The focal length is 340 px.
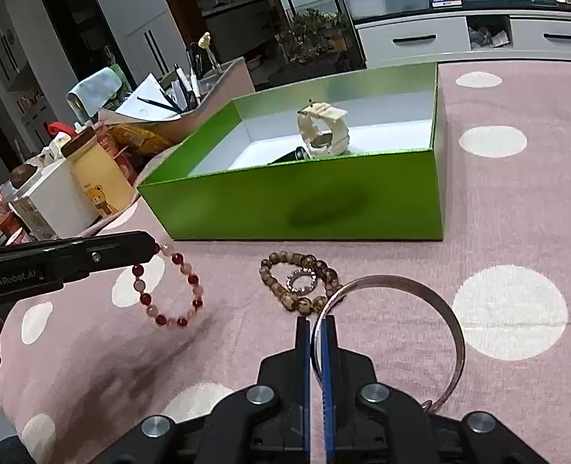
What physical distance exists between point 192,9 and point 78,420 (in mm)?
3013

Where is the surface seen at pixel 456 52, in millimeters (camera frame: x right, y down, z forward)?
(878, -964, 1468)

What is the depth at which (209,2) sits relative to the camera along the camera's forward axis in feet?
11.042

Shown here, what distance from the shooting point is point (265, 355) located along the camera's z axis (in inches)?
8.28

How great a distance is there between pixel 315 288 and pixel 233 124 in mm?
297

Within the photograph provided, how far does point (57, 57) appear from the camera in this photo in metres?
2.827

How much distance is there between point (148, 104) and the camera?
520mm

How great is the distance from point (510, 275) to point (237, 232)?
0.734ft

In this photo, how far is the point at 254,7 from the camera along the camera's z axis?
3268 millimetres

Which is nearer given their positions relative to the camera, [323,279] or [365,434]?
[365,434]

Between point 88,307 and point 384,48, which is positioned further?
point 384,48

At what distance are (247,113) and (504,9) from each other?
1.660m

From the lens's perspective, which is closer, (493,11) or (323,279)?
(323,279)

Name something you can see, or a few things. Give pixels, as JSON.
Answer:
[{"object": "red-and-pink bead bracelet", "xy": [170, 291]}, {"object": "silver bangle", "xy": [455, 330]}]

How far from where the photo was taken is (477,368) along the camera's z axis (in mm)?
149

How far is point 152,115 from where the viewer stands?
526mm

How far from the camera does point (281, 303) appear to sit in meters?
0.240

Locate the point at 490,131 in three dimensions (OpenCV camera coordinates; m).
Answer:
(0.215, -0.109, 0.306)
